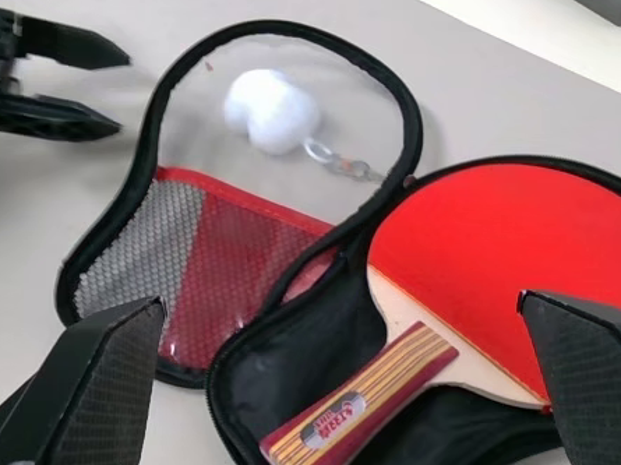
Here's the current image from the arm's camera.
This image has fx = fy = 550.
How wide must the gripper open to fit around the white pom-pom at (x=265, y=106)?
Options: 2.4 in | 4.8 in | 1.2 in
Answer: 2.4 in
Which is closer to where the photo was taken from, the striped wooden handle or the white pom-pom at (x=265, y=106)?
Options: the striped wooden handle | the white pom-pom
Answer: the striped wooden handle
